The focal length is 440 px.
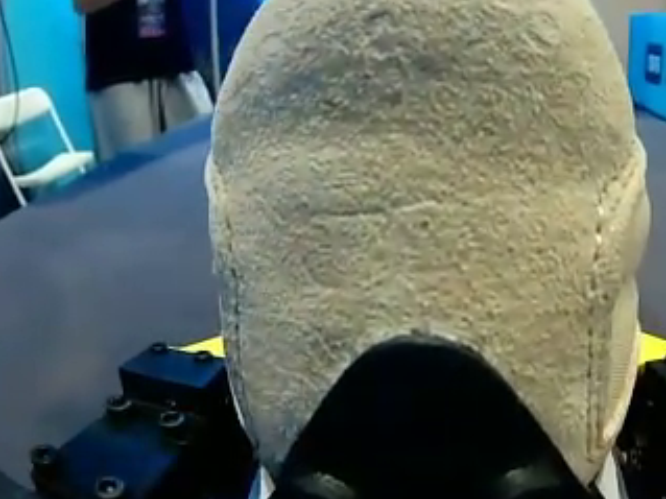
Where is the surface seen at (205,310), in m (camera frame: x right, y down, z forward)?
(-0.058, 0.028, 0.192)

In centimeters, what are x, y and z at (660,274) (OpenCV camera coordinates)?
(15.0, 1.9, 16.5)

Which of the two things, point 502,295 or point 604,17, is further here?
point 604,17

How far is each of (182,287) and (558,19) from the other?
0.648 feet

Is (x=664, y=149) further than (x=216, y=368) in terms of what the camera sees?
Yes

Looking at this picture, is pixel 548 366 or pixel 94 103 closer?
pixel 548 366

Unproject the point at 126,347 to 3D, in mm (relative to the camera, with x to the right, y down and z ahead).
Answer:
(-89, 44, 169)

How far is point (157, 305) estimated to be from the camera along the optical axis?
19.5cm

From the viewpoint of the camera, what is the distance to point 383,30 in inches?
2.24

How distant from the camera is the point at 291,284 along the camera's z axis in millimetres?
69

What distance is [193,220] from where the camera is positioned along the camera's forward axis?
0.28 m

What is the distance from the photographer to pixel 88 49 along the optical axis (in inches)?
41.30

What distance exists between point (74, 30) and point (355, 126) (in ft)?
8.72

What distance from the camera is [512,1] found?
0.05 metres

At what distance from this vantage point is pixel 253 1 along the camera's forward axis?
1.93 m

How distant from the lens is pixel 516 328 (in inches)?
2.35

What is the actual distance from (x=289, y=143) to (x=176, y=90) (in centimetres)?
129.5

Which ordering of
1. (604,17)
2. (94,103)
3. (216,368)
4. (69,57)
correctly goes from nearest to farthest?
(216,368), (94,103), (604,17), (69,57)

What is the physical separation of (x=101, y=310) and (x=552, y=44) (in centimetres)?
21.2

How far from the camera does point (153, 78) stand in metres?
1.13

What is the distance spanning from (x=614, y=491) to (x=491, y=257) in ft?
0.19

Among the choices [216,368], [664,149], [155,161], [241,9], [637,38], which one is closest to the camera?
[216,368]

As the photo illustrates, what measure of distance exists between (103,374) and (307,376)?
127mm
